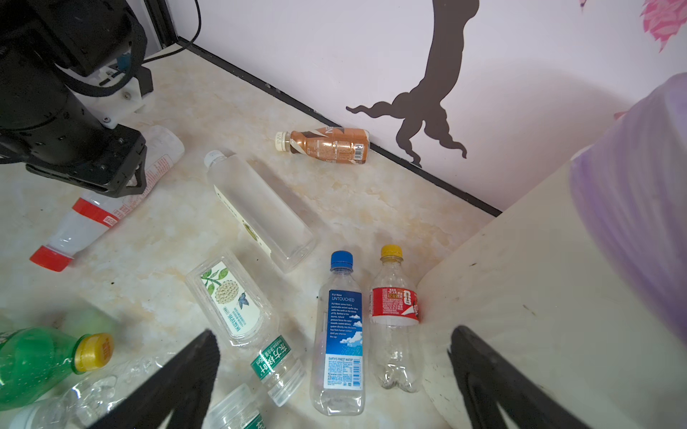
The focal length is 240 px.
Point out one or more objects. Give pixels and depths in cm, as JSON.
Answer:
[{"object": "blue-capped bottle", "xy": [340, 297], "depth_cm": 28.3}]

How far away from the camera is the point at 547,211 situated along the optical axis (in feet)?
0.531

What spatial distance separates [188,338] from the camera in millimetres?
284

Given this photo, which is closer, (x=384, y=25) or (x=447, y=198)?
(x=384, y=25)

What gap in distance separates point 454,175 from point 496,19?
0.254 m

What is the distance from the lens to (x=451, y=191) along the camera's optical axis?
494mm

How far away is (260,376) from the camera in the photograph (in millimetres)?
247

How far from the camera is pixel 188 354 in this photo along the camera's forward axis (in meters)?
0.080

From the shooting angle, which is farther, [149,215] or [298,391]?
[149,215]

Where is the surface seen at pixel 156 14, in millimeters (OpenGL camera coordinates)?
(-382, 383, -521)

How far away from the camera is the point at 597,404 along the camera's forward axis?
0.122 metres

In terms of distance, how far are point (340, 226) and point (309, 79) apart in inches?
11.92

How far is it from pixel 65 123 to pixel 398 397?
1.396ft

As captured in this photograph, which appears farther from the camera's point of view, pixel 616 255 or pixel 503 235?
pixel 503 235

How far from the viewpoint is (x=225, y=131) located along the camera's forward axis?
44.3cm

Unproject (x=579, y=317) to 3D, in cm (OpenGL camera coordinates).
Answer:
(13.0, -5.7, -12.7)

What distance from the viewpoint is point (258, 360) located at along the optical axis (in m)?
0.247

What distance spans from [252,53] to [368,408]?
0.619 meters
